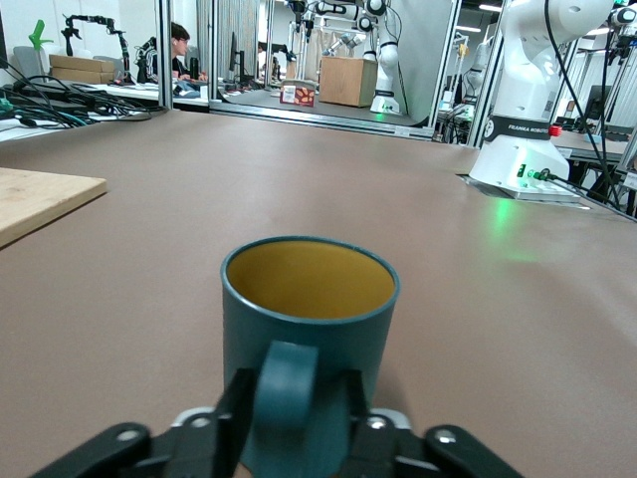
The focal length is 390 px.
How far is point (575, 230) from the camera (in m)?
0.623
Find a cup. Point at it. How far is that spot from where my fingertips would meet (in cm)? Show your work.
Where the fingertips would meet: at (297, 389), depth ~ 16.4 cm
Cup: at (309, 301), depth ~ 20.6 cm
Ahead = object depth - fingertip depth = 20.6 - 16.4 = 4.2 cm
Right of the fingertips ~ 0.4 cm
Down from the fingertips ~ -3.1 cm
Total distance = sqrt(ahead**2 + right**2 + down**2) = sqrt(4.2**2 + 0.4**2 + (-3.1)**2) = 5.2 cm
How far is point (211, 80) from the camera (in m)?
1.987
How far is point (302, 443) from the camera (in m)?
0.133
